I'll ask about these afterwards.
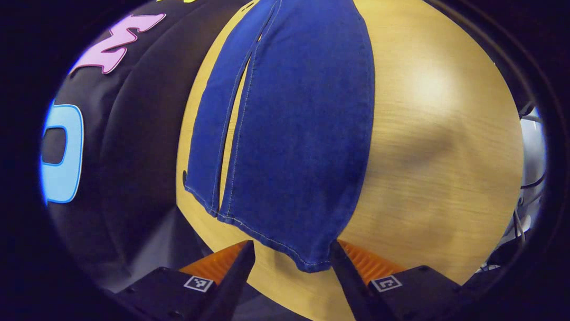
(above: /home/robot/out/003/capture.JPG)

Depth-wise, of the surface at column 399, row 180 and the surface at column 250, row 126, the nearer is the surface at column 399, row 180.
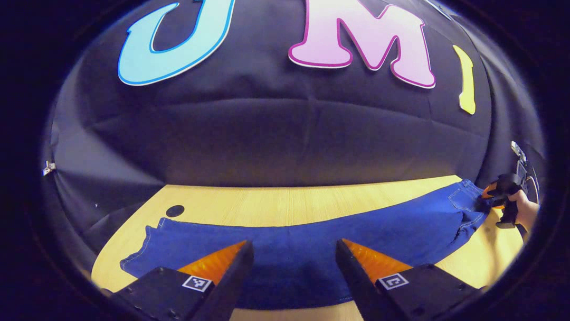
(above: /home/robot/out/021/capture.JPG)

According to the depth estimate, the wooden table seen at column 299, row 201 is 381 mm from the camera.
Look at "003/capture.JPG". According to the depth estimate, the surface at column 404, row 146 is 98 mm from the camera.
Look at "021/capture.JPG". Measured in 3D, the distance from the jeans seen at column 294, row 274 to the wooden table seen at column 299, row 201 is 210 mm.
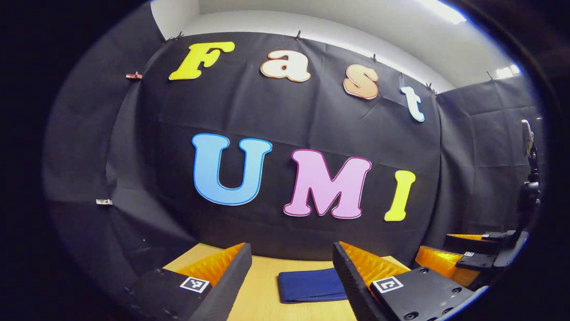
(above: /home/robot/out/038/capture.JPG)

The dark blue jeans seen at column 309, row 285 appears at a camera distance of 479 mm.
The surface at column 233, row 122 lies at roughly 665 mm from the camera.
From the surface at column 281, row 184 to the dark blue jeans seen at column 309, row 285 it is 485 mm.
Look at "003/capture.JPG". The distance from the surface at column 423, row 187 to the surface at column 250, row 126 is 199 mm.
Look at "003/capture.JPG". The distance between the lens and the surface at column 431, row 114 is 82 mm.
